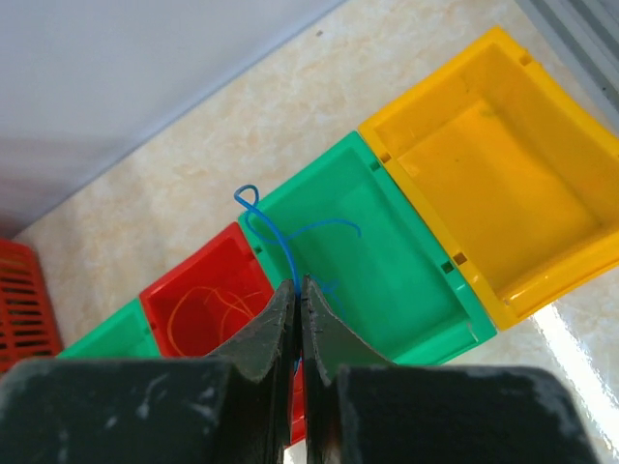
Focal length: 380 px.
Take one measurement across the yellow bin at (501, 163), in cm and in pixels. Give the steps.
Real size ≈ 18.0 cm
Edges: (441, 69), (589, 278)
Size in the image = √((589 − 441)² + (278 − 69)²) = 256 px
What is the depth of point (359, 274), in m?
0.350
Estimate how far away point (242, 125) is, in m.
0.427
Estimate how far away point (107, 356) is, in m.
0.398
